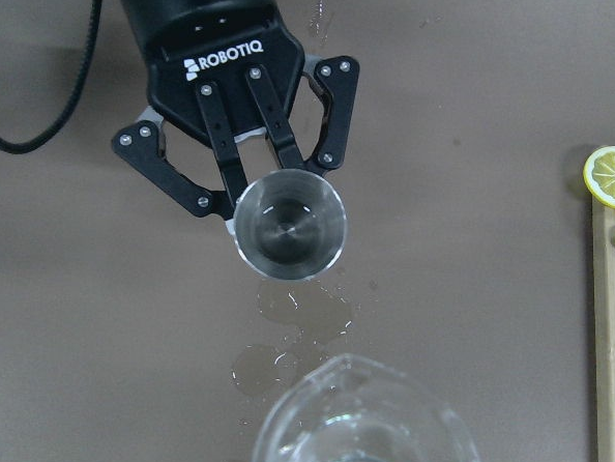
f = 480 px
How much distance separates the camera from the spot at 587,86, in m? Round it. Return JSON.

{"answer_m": 0.47}

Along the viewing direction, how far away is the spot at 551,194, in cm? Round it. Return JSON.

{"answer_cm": 44}

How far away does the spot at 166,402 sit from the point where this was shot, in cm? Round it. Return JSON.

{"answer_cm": 38}

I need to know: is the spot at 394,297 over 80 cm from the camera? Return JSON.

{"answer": false}

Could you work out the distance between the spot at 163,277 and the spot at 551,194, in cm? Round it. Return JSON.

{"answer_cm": 36}

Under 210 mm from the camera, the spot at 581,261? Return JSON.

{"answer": false}

